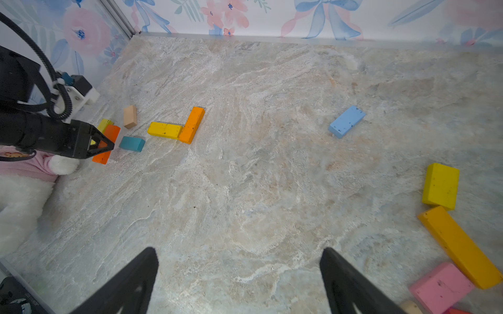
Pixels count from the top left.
- Which side of the image would the light-blue brick @ (347,121) move toward on its way to the yellow brick @ (441,186), the left or the right?
- Right
- To place the pink brick @ (441,287) at the light-blue brick @ (347,121), which direction across the image would it travel, left or right?
- Left
- which vertical way in the frame should the gripper move to line up with the pink brick @ (441,287)?
- Down
- The pink brick @ (441,287) is where the light-blue brick @ (347,121) needs to go. Does it have to move closer to the camera or farther from the camera?
- Closer
- On screen, must the pink brick @ (441,287) move down or up to reach the yellow brick @ (441,186)?
- Up
